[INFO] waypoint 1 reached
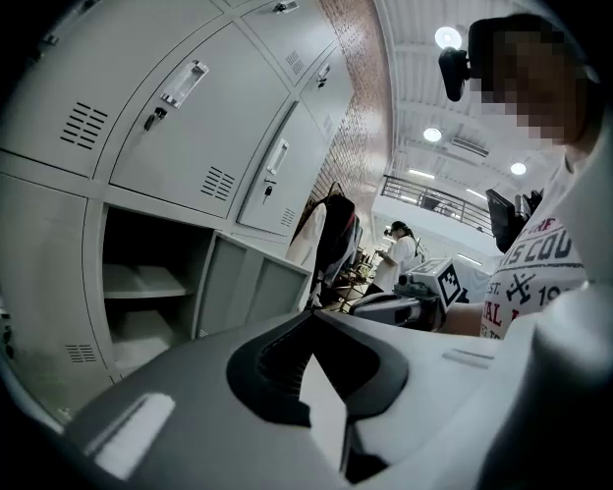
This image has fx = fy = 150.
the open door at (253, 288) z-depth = 13.3 inches
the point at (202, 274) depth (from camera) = 13.4 inches
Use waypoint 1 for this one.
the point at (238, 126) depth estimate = 10.6 inches
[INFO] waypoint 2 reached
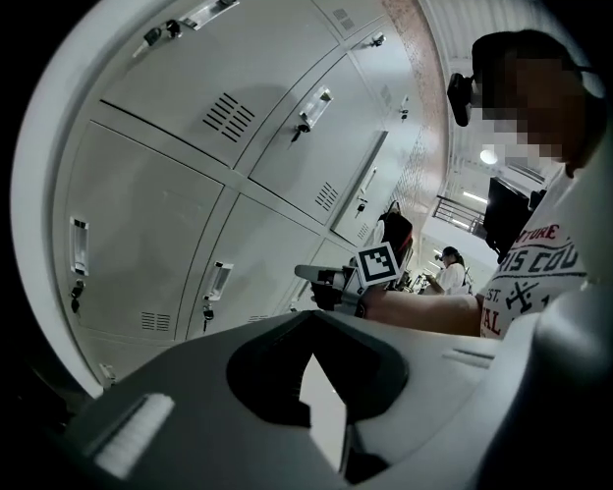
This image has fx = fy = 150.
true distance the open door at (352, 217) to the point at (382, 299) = 13.2 inches
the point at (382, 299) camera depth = 8.7 inches
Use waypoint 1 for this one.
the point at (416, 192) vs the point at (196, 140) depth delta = 156.6 inches
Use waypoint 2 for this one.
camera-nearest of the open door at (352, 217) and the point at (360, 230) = the open door at (352, 217)
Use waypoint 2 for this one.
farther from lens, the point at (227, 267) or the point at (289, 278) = the point at (289, 278)
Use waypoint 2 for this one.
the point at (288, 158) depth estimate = 11.0 inches
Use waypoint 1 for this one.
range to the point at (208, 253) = 13.3 inches
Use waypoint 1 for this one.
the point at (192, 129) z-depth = 7.8 inches
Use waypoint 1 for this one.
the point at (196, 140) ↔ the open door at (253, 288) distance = 13.6 inches
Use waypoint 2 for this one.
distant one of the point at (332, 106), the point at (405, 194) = the point at (405, 194)
